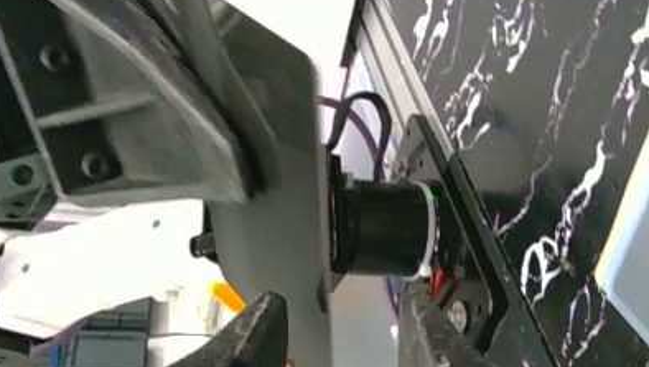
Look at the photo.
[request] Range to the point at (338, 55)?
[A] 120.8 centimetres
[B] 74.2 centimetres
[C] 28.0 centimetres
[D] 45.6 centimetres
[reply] B
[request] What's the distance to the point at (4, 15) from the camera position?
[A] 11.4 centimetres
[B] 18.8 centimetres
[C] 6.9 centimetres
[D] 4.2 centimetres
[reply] B
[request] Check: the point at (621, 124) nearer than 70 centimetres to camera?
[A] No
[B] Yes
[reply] B
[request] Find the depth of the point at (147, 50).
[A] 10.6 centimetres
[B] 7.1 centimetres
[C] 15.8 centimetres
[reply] C
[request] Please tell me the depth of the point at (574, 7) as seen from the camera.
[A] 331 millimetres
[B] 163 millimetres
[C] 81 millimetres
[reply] A
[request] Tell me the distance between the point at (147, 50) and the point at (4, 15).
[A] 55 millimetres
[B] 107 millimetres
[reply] A
